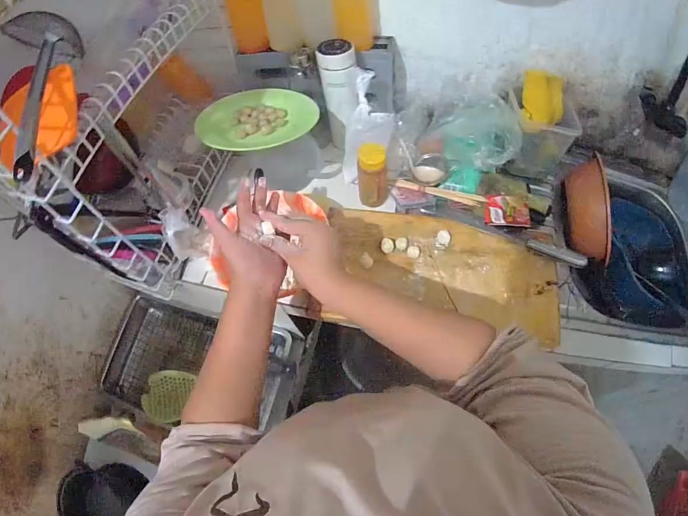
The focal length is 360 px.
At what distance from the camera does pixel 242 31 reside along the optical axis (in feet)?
1.825

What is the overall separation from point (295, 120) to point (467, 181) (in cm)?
32.6

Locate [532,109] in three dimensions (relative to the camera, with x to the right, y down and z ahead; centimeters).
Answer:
(33.9, -25.8, 53.7)

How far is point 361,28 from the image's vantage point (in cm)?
53.8

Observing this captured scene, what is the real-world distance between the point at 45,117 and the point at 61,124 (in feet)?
0.112

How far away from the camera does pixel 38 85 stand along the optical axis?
259 millimetres

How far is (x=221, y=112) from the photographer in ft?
1.861

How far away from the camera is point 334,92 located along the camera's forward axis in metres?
0.586

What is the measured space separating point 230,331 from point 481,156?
46.6 centimetres

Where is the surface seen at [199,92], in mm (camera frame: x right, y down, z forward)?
(-314, -377, 702)

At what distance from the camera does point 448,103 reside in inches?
22.57

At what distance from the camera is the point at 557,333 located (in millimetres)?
488

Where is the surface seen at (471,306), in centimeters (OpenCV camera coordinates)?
(19.1, 7.1, 51.4)

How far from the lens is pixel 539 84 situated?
50.1cm

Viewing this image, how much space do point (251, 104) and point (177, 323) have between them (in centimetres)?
57.6

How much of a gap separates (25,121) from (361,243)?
0.487 meters

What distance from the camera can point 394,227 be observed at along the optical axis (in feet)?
1.927
